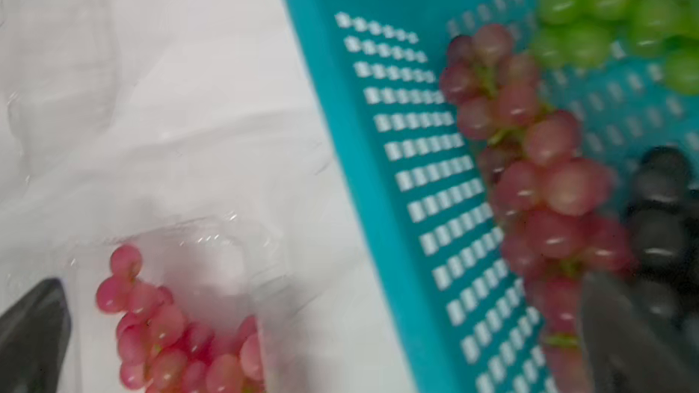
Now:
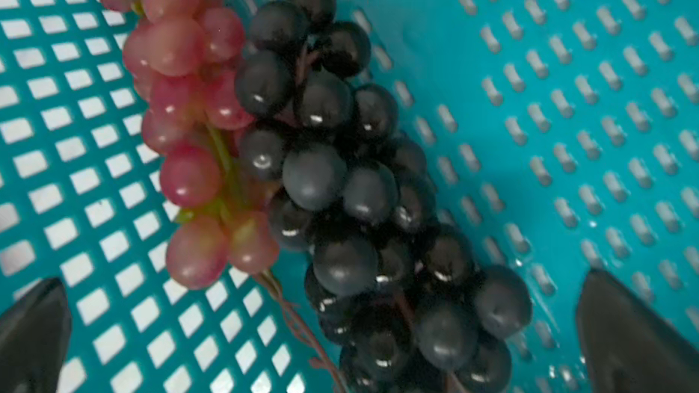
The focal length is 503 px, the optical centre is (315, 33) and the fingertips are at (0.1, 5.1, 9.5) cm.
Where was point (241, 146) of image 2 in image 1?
[628, 289]
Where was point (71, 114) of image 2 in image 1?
[461, 226]
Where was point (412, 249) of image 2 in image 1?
out of view
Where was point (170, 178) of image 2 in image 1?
[553, 302]
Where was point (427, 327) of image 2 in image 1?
out of view
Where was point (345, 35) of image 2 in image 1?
out of view
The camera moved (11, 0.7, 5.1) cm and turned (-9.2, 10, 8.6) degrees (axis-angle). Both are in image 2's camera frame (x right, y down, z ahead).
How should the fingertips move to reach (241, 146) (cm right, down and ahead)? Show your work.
Match in image 1: (628, 289)
Lens distortion: small
With the camera's turn undone = (628, 289) rotated by (9.2, -10, -8.6) degrees = (528, 142)
Shift in x = 528 - 241 = 287 px
Pixels from centre = 528 - 315 = 213 px
Depth = (focal length × move right - pixels from centre × move ahead) / shift = (503 × 11 - 213 × 5.1) / 287 = (5533 - 1086.3) / 287 = 4446.7 / 287 = 15.5 cm
Right of the camera ≈ -2.3 cm
Down from the camera ≈ 3.2 cm
Offset = (right, down, depth) - fingertips = (-2.3, 3.2, 15.5) - (0.1, 5.1, 9.5) = (-2.4, -1.9, 6.0) cm
Is that point where the fingertips would close? no
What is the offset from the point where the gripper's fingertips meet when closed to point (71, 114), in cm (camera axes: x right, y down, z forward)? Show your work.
Match in image 1: (461, 226)
Lens distortion: small
With the camera's turn undone = (461, 226) rotated by (9.2, -10, -8.6) degrees = (385, 117)
Shift in x = 385 - 71 = 314 px
Pixels from centre = 385 - 315 = 70 px
Depth = (focal length × move right - pixels from centre × move ahead) / shift = (503 × 11 - 70 × 5.1) / 314 = (5533 - 357) / 314 = 5176 / 314 = 16.5 cm
Right of the camera ≈ -8.0 cm
Down from the camera ≈ 2.5 cm
Offset = (right, down, depth) - fingertips = (-8.0, 2.5, 16.5) - (0.1, 5.1, 9.5) = (-8.1, -2.6, 7.0) cm
Is that point where the fingertips would close? no
